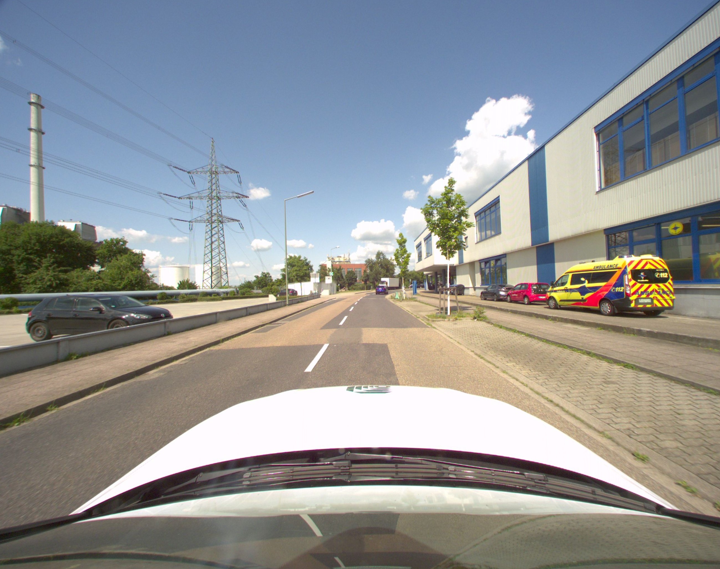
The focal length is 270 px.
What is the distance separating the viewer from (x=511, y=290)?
1942 centimetres

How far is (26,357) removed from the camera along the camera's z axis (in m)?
5.42

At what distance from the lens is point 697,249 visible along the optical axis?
9.91 m

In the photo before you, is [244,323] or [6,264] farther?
[6,264]

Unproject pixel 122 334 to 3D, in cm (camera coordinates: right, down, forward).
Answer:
(-649, 136, 751)

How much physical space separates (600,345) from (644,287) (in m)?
7.41

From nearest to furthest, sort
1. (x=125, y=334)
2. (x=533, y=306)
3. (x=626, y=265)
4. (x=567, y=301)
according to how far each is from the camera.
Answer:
(x=125, y=334) < (x=626, y=265) < (x=567, y=301) < (x=533, y=306)

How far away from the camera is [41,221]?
57.5 metres

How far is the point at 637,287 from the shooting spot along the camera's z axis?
10.1m

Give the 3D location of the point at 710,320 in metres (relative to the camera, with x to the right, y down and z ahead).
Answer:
(12.37, 1.26, 9.29)

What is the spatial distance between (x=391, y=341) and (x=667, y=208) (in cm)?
1271

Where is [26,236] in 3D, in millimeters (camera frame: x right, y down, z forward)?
(-61538, -8692, 50999)

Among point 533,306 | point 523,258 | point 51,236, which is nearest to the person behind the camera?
point 533,306

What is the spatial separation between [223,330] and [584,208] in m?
18.7

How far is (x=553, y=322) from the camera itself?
874 centimetres

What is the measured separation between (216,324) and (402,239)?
758 inches

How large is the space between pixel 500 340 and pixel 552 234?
14573 millimetres

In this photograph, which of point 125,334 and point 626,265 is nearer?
point 125,334

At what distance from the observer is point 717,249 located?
933cm

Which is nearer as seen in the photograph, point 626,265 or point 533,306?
point 626,265

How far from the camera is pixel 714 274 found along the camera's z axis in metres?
9.89

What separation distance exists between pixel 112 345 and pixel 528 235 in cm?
2364

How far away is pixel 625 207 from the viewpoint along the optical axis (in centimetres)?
1227
